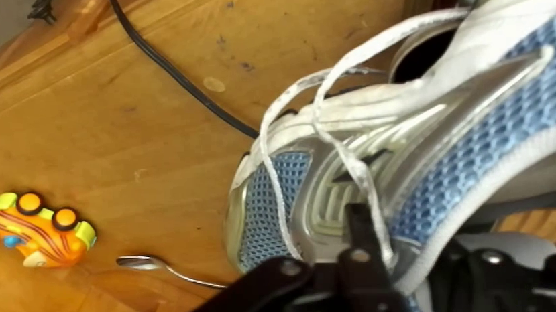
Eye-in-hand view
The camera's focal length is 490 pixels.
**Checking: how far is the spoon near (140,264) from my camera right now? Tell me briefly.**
657 millimeters from the camera.

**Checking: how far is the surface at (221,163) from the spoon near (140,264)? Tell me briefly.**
It's about 276 millimeters.

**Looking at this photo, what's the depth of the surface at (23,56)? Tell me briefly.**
The depth is 499 millimeters.

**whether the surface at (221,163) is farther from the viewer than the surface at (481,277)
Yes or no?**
yes

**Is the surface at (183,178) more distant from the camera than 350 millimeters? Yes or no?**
yes

